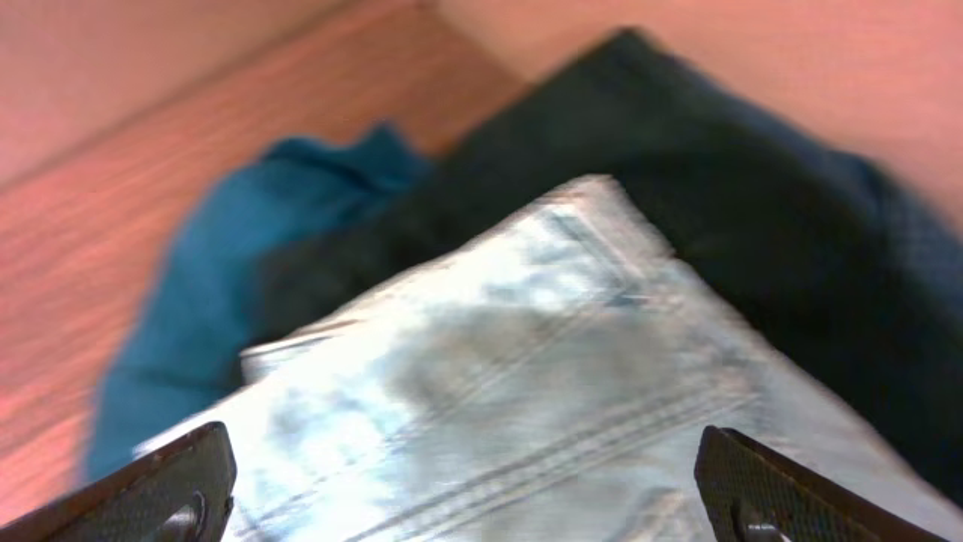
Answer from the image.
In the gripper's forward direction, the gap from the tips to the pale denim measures 0.050 metres.
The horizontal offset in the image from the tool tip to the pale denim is 0.003 metres right.
